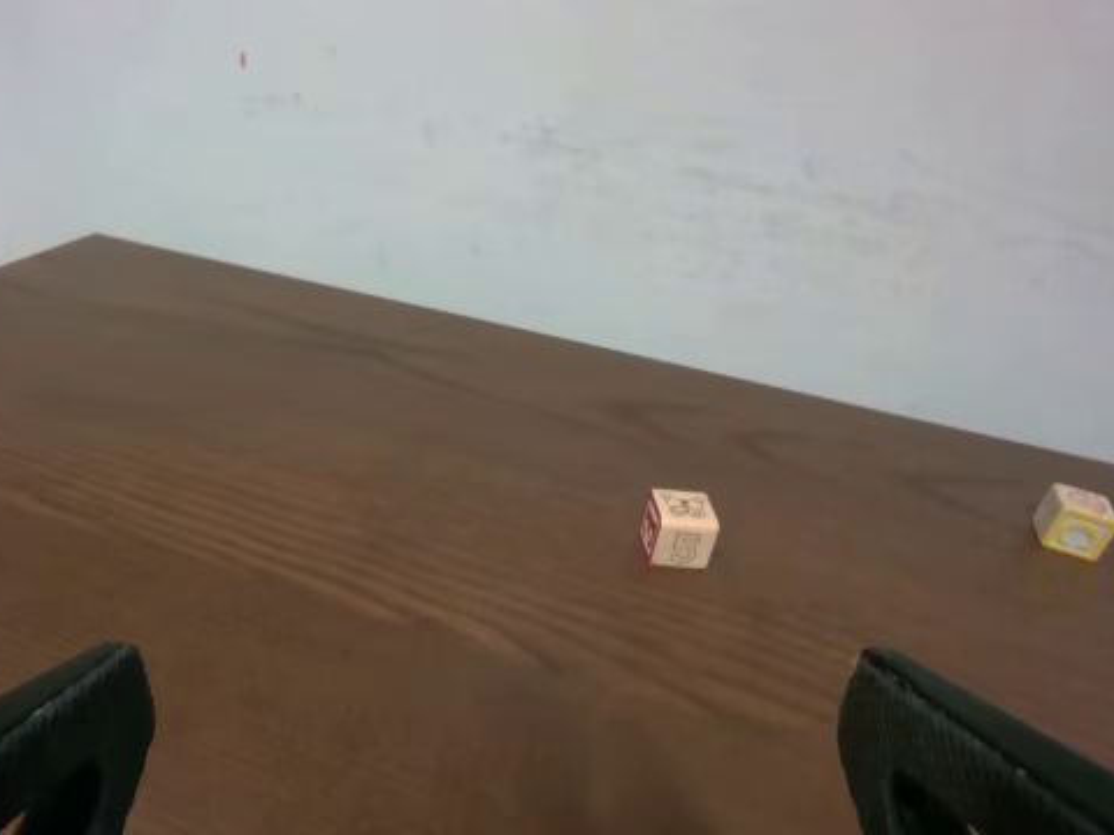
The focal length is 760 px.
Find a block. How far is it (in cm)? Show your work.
Location: (678, 529)
Edge pixels: (676, 567), (683, 491)
Size in pixels = √((683 − 676)² + (567 − 491)²) = 76 px
True size ≈ 3.9 cm
Depth = focal length × true size ÷ size in pixels = 760 × 3.9 ÷ 76 = 39.0 cm
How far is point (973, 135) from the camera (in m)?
0.52
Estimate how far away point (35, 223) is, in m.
0.79
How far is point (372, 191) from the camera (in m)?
0.66
